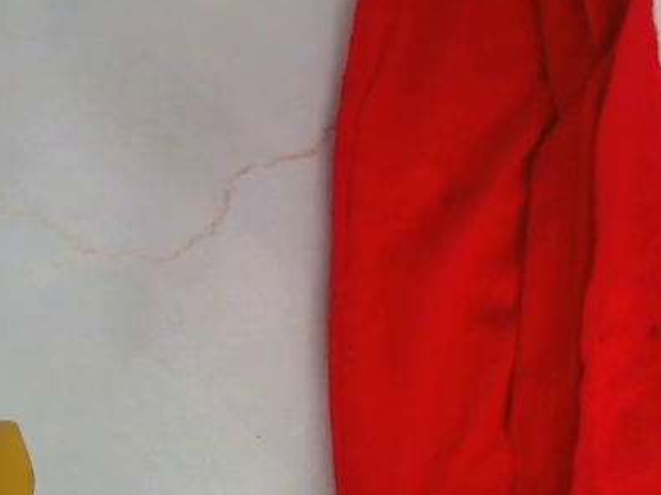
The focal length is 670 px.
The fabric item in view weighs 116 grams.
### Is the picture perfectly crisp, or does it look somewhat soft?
It looks somewhat soft, with little fine detail.

### Give me the direct distance from the spot at pixel 103,274 to the spot at 516,276. (in centimetres) Tell me briefly.
approx 13.1 centimeters

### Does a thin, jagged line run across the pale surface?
Yes, it does

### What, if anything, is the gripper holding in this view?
Nothing visible

### Which is the more distant of the spot at pixel 450,441 and the spot at pixel 105,310? Answer in a sentence.
The spot at pixel 450,441 lies farther out.

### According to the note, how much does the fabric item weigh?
116 grams

### At what distance from the camera does the spot at pixel 430,340 appear? (in centimetres) Answer in a sentence.
That's 21.1 centimeters.

### Give me the range from the camera to the spot at 516,276. (in centimetres) Answer in a sentence.
It's about 22.4 centimeters away.

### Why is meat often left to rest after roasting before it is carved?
Resting helps the meat keep more of its juices when it is cut.

